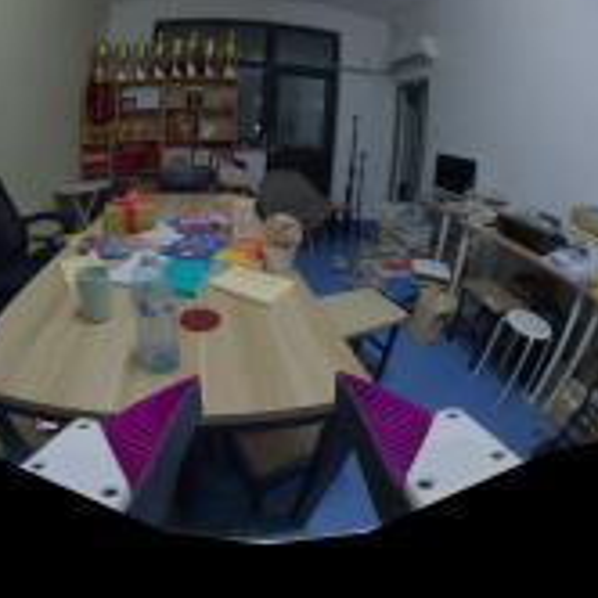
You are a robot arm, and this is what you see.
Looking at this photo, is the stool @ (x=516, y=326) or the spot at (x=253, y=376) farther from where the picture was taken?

The stool @ (x=516, y=326) sits farther back.

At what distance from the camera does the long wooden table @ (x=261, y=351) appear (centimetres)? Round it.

The depth is 61 cm.

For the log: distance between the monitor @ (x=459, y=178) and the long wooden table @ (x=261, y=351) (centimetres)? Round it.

roughly 275 cm

